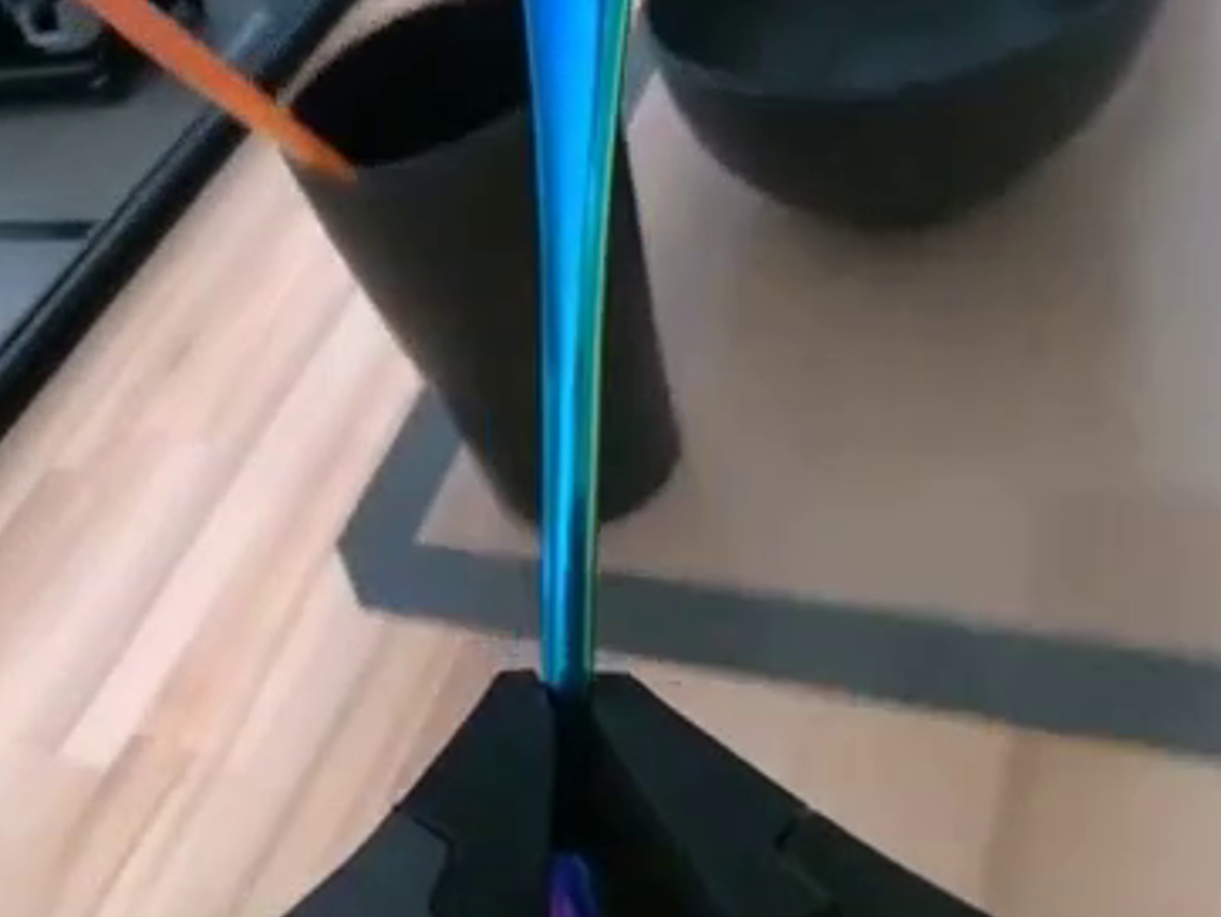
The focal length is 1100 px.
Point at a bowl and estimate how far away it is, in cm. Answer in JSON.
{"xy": [909, 48], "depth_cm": 38.9}
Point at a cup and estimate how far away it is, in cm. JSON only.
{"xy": [500, 247], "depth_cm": 23.6}
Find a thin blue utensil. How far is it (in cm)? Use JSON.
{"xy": [564, 328], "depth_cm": 9.9}
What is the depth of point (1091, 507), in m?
0.275
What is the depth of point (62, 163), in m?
2.933
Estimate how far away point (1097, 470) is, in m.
0.280
